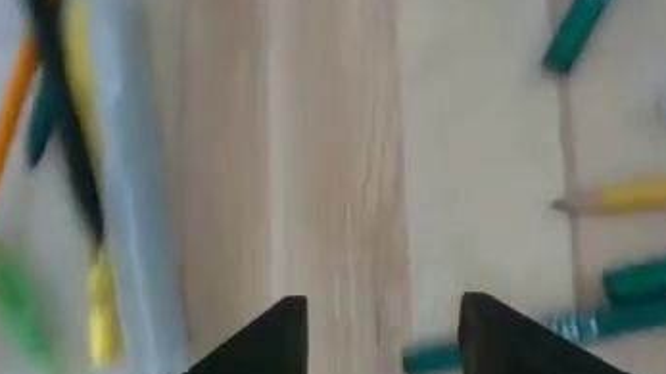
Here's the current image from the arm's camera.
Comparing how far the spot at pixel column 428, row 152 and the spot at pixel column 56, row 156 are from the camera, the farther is the spot at pixel column 56, row 156.
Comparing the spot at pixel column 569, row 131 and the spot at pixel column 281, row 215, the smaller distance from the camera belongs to the spot at pixel column 569, row 131.
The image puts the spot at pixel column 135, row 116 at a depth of 19.8 centimetres.
